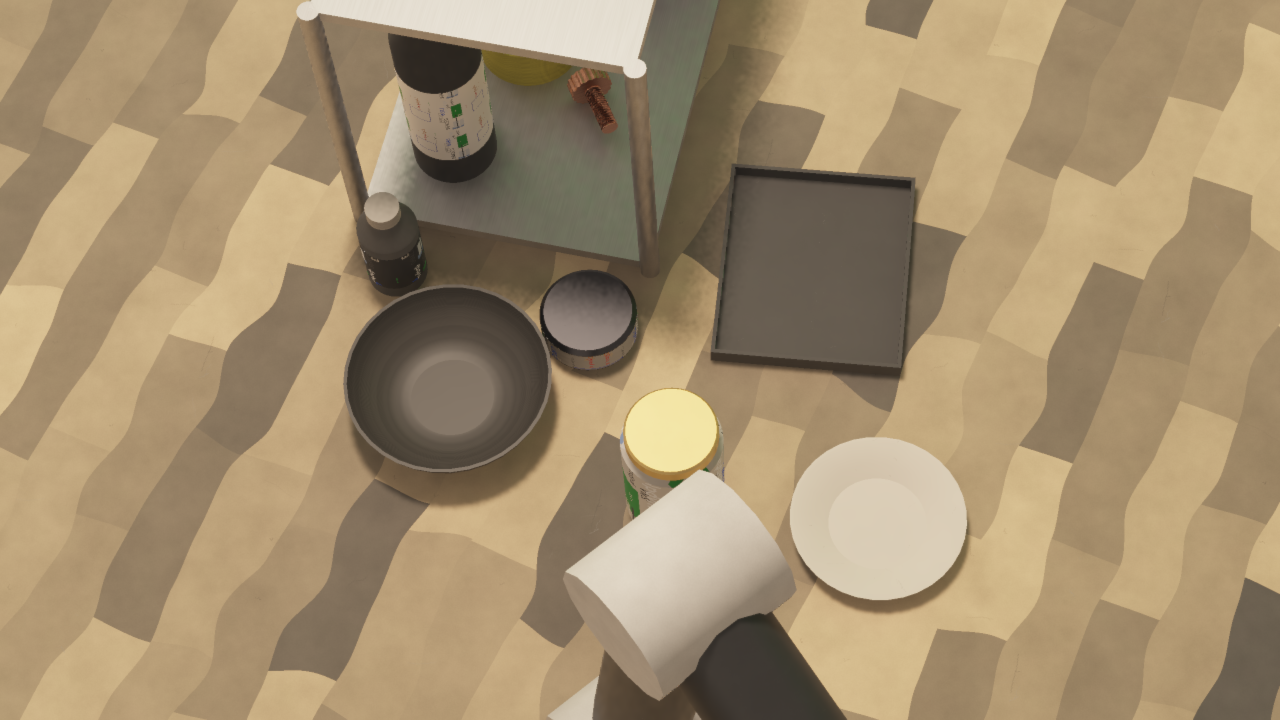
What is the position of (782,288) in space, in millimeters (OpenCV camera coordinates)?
(126, -63, 2302)

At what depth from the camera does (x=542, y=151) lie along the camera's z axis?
7.756 ft

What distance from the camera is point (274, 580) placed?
2.201m

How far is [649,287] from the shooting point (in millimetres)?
2311

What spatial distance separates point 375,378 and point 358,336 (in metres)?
0.041

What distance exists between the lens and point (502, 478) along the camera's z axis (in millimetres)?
2235

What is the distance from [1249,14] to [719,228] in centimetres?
53.7

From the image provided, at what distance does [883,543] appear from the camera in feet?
7.185

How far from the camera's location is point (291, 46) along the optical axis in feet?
8.002

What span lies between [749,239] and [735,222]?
0.070ft

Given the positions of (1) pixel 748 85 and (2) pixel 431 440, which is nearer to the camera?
(2) pixel 431 440

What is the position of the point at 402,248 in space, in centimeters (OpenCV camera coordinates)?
(-20.4, -9.6, 224.8)

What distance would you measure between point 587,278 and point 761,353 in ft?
0.543

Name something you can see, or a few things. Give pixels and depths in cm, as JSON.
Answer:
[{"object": "plate", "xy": [878, 518], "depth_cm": 220.0}, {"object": "can", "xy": [589, 319], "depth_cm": 226.0}]

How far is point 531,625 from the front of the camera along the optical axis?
2174mm

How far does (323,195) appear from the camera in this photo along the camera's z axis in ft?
7.763

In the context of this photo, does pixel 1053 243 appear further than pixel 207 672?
Yes
